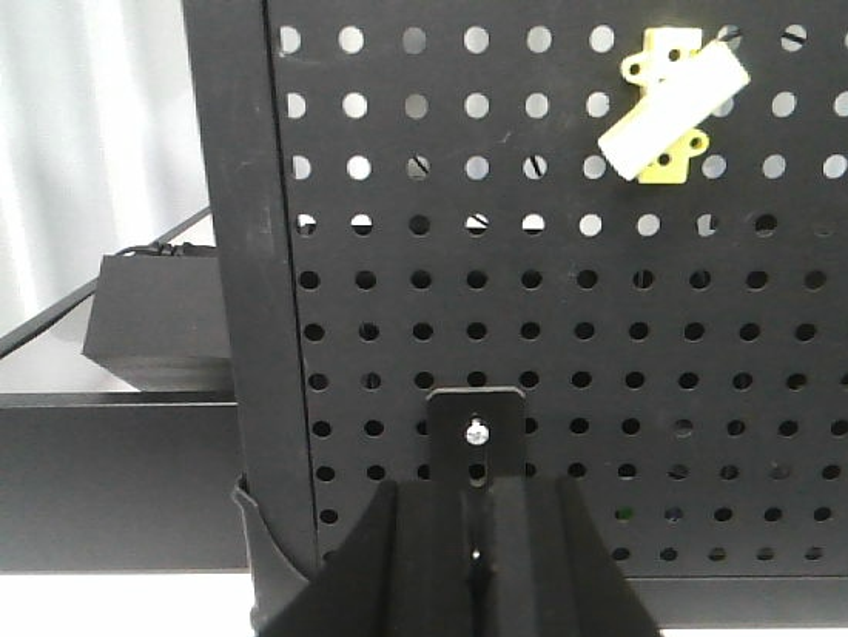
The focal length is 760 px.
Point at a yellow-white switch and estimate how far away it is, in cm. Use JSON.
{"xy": [666, 101], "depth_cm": 18.0}
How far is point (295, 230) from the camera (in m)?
0.21
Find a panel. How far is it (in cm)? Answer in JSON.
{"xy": [771, 386], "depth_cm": 22.5}
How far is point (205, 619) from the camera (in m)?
0.27
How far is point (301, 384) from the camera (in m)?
0.23
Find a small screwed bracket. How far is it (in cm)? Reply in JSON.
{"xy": [477, 424], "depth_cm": 22.9}
